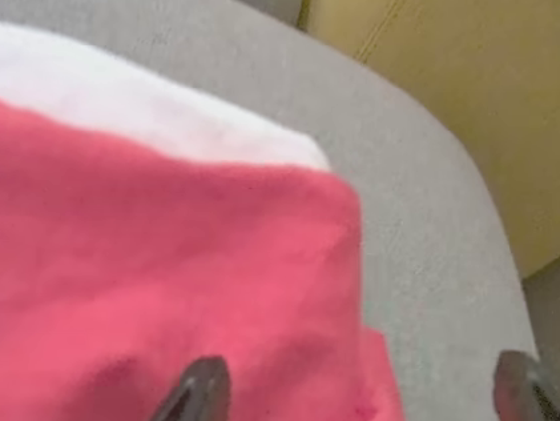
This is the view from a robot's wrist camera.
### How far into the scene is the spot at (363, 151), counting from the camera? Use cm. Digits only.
33.1

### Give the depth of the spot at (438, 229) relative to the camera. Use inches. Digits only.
12.6

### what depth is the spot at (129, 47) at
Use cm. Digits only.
29.4

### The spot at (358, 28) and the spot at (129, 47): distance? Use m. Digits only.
0.215

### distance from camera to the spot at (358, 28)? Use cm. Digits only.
46.7

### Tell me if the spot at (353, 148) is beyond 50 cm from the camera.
Nope

